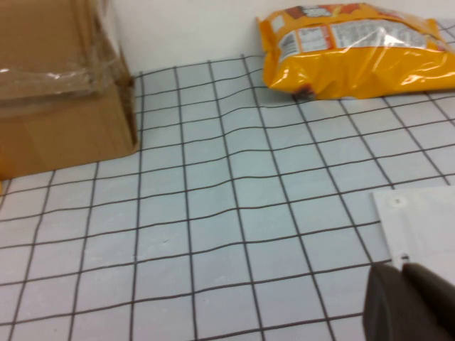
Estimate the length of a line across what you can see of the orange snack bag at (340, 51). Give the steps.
Real size ≈ 19.6 cm
Opposite edges: (266, 55), (449, 46)
Size in the image = √((449 − 266)² + (55 − 46)²) = 183 px
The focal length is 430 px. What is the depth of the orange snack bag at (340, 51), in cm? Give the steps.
Depth = focal length × real size / size in the image = 430 × 19.6 / 183 = 46.1 cm
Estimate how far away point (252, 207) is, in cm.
37.1
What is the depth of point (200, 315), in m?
0.303
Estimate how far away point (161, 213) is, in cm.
37.5
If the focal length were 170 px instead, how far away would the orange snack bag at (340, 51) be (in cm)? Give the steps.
Depth = focal length × real size / size in the image = 170 × 19.6 / 183 = 18.2 cm
